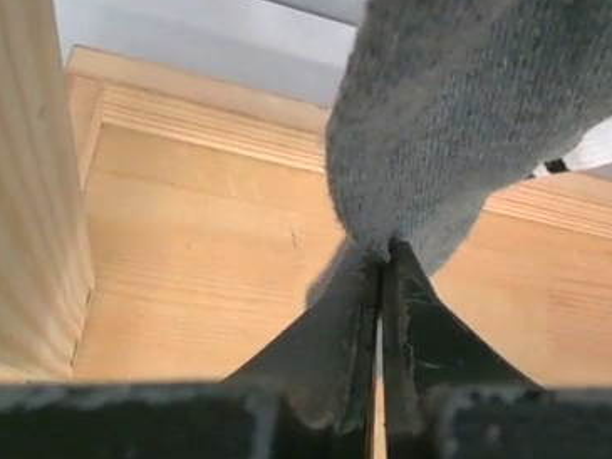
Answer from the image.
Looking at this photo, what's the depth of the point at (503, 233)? ~41.0 centimeters
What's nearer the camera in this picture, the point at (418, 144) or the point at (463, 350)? the point at (463, 350)
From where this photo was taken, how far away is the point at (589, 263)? ~41.9 centimeters
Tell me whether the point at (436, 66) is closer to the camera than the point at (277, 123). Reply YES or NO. YES
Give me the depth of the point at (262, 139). ~36.0 centimeters
